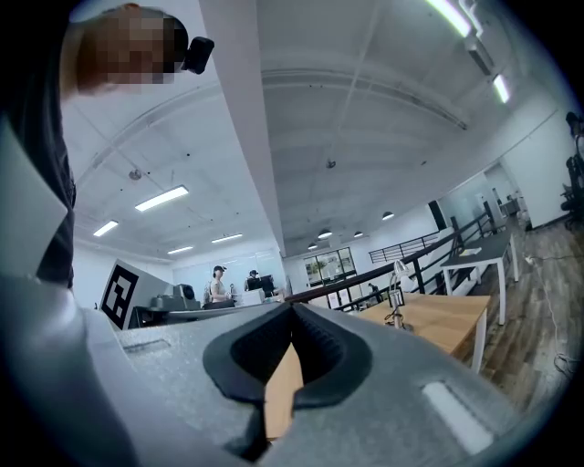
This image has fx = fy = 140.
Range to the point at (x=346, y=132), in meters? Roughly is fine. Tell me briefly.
The depth is 2.4 m.
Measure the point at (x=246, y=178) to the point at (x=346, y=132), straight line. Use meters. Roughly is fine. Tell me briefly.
Around 2.5 m, point to point.
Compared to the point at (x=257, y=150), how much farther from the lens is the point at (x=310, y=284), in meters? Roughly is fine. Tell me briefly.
I'd say 6.0 m.
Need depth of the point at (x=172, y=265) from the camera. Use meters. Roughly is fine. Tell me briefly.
I'd estimate 5.0 m.
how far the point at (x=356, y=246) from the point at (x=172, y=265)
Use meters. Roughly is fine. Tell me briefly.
Around 9.5 m.
